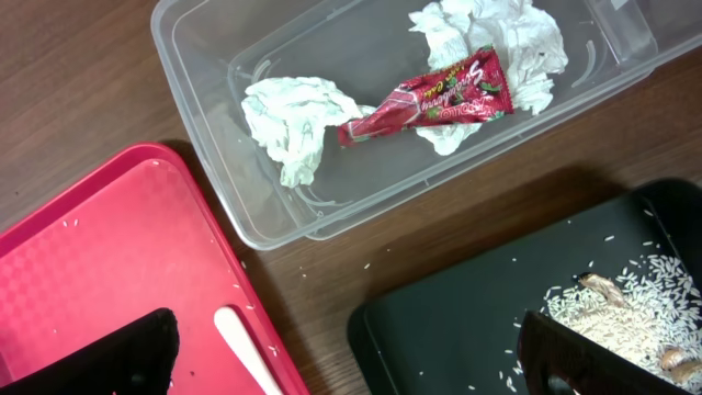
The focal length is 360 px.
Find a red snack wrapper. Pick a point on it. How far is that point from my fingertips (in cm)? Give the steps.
Where the fingertips would meet: at (347, 327), depth ~ 9.5 cm
Red snack wrapper: at (459, 93), depth ~ 27.0 cm
Ahead = object depth - fingertip depth = 27.0 - 9.5 = 17.5 cm
Right of the fingertips ~ 8.5 cm
Down from the fingertips ~ -11.3 cm
Total distance = sqrt(ahead**2 + right**2 + down**2) = sqrt(17.5**2 + 8.5**2 + (-11.3)**2) = 22.5 cm
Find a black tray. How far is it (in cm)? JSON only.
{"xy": [432, 334], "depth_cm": 29.9}
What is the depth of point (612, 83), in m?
0.278
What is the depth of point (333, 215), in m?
0.261
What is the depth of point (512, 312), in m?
0.289
